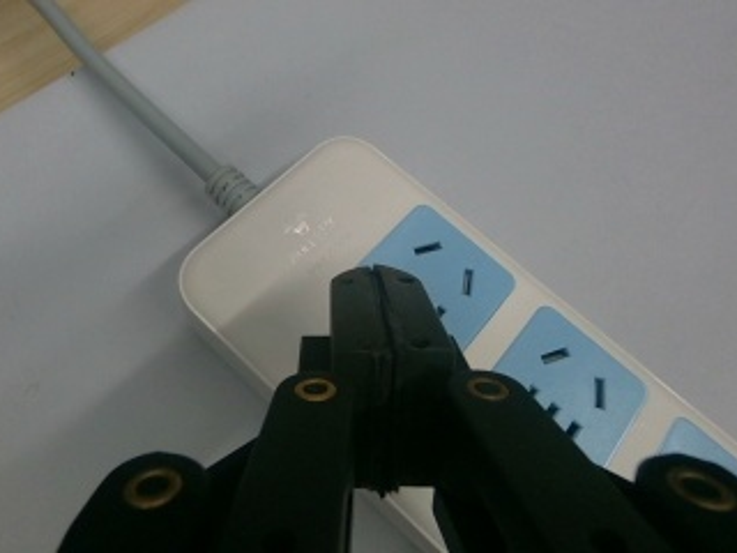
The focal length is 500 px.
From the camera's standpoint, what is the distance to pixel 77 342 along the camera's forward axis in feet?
0.441

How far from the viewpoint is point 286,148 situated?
173 millimetres

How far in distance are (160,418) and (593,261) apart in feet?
0.490

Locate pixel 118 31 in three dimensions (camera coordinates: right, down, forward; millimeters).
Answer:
(-105, -103, 199)

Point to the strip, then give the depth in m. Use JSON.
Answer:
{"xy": [298, 247], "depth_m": 0.128}

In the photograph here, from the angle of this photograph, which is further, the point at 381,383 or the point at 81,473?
the point at 81,473

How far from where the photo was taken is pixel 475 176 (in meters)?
0.184

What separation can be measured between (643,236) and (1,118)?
227 millimetres

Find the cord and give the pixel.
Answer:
(123, 97)

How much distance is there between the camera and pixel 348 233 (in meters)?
0.132

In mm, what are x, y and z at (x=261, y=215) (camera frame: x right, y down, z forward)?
(-28, -16, 129)

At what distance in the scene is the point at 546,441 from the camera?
6.3cm

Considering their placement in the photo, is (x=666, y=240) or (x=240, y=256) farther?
(x=666, y=240)

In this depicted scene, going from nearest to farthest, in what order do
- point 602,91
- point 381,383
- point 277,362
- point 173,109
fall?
point 381,383 → point 277,362 → point 173,109 → point 602,91

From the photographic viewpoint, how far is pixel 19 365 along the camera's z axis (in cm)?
12.9

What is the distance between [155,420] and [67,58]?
0.154m

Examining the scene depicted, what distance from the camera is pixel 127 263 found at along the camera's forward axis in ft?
0.478

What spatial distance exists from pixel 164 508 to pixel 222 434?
8.7cm

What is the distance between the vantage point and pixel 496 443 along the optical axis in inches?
2.47
